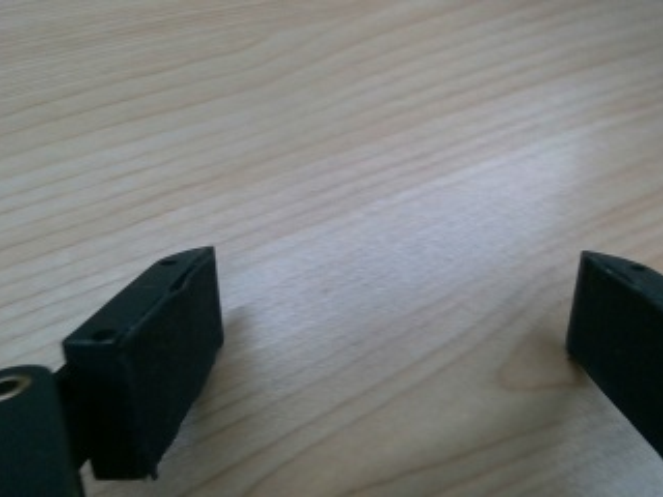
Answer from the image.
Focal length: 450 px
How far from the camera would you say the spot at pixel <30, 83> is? The camera is 144 millimeters from the spot at pixel <30, 83>.
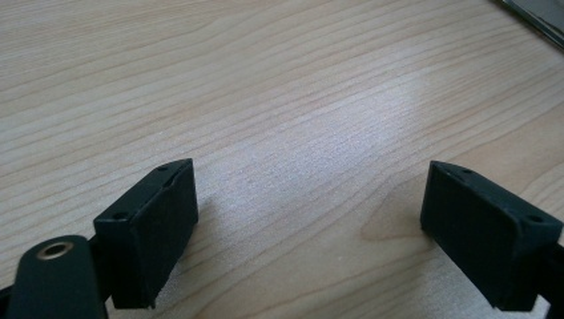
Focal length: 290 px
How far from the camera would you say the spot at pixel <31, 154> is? The camera is 114 millimeters from the spot at pixel <31, 154>.
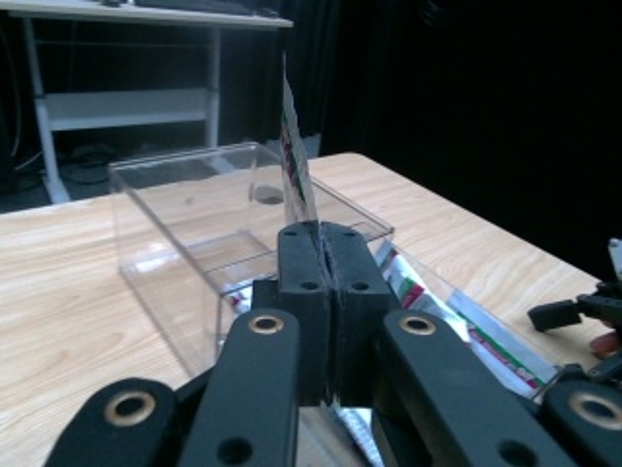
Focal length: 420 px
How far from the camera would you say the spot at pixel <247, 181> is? The camera is 447 millimeters from the spot at pixel <247, 181>.
